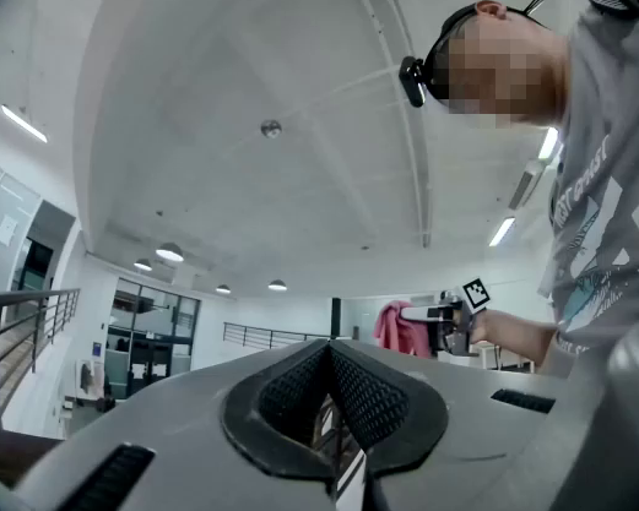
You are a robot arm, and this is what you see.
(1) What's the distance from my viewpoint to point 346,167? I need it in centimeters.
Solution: Looks like 286.9 cm.
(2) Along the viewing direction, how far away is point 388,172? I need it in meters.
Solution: Maybe 2.865 m.
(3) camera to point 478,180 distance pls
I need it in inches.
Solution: I'd say 103.8 in.
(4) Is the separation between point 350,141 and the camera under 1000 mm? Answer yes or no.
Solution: no
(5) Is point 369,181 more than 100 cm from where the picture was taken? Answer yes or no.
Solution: yes
